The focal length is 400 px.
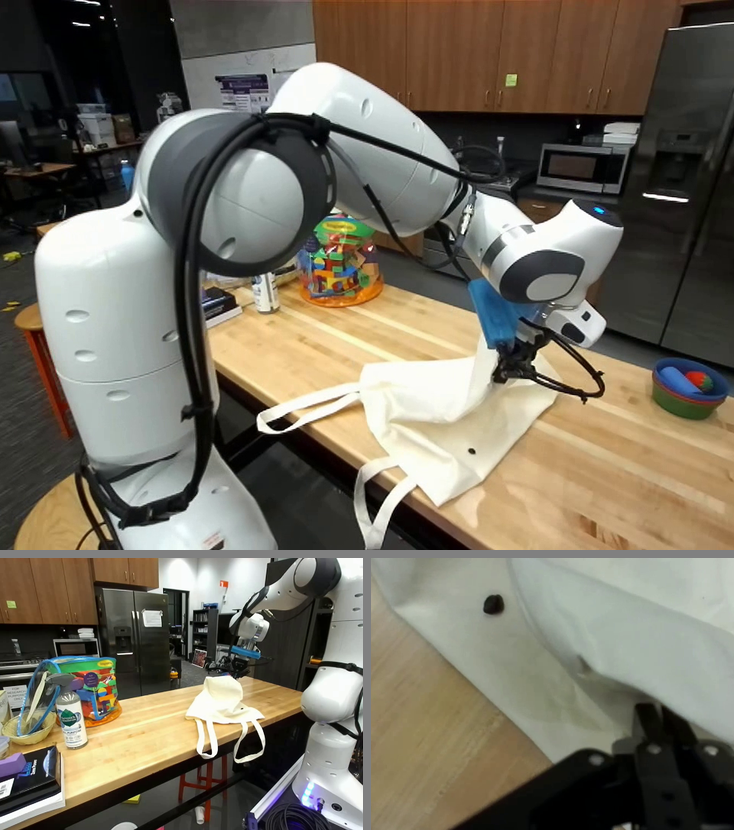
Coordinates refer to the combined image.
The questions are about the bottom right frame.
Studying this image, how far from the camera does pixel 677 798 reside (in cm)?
9.3

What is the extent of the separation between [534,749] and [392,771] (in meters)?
0.09

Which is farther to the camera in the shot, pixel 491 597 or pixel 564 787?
pixel 491 597

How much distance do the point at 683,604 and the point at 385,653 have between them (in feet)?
0.64

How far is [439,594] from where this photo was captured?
0.843 feet

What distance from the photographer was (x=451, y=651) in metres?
0.26

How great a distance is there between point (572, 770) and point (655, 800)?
2.7cm

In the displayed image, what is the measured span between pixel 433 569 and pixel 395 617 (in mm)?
38

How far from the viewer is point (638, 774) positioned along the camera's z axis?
0.354 ft

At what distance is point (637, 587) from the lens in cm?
26.3

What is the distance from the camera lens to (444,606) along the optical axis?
0.848 feet

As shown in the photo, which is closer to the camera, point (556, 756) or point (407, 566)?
point (407, 566)

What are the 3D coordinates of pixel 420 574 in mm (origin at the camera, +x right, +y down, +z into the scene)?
(-80, -74, 254)

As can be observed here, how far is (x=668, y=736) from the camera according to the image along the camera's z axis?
138 mm

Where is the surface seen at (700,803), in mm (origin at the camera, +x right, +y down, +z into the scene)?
(44, 33, 117)

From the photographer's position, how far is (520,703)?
0.906 feet
